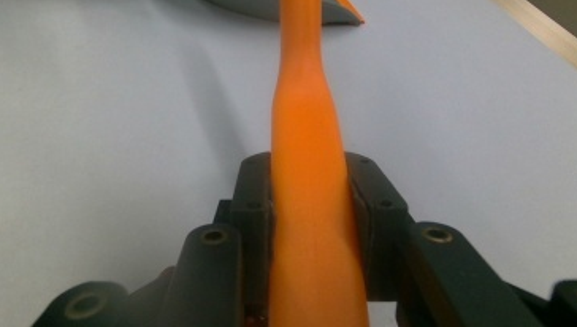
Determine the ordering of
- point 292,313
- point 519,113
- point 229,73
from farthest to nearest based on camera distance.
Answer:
point 519,113 > point 229,73 > point 292,313

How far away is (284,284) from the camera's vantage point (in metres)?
0.072

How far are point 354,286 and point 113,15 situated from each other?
24.1cm

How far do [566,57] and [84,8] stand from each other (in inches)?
16.52

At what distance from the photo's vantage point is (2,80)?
0.180 meters

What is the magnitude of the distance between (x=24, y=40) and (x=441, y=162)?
0.259m

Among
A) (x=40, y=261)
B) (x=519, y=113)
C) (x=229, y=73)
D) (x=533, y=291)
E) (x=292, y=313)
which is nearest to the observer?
(x=292, y=313)

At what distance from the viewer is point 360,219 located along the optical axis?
0.079m

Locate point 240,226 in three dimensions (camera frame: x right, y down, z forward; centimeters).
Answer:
(-1.1, 1.4, 7.5)

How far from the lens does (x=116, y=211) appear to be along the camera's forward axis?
0.150m

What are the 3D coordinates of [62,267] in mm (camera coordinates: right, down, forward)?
(-90, 41, 133)

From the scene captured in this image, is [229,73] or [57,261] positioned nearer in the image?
[57,261]

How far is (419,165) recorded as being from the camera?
199 mm

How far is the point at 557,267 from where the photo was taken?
0.177 meters

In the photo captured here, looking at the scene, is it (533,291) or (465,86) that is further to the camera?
(465,86)

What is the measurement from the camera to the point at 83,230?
0.142m

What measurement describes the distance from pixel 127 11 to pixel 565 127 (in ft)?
1.027

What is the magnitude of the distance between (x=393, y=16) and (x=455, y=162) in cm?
15.0

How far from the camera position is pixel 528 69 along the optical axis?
0.279m

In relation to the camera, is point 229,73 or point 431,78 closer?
point 229,73

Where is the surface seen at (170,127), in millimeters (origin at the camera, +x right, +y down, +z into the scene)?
(-63, -19, 182)

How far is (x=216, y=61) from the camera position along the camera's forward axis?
0.719 ft

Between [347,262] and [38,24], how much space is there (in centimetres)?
24.5
